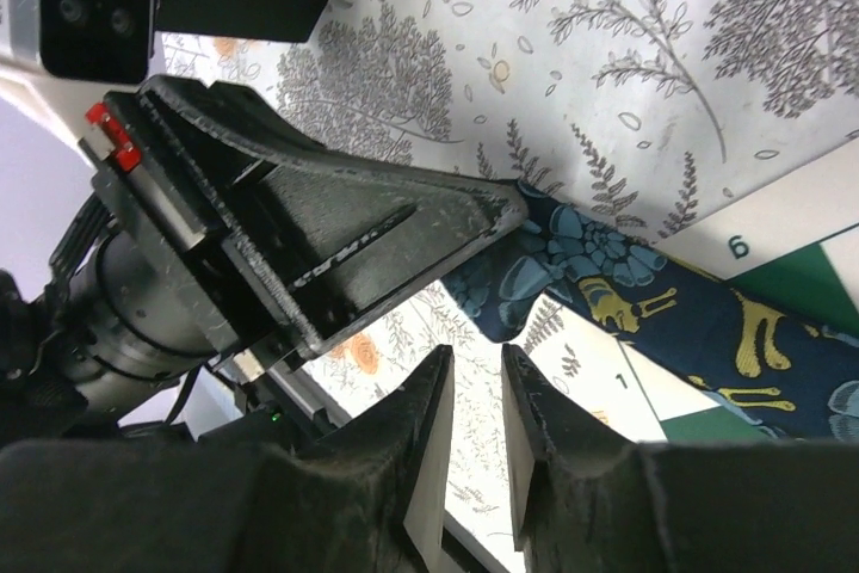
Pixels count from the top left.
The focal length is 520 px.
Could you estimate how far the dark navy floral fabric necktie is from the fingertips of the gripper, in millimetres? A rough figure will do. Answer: 91 mm
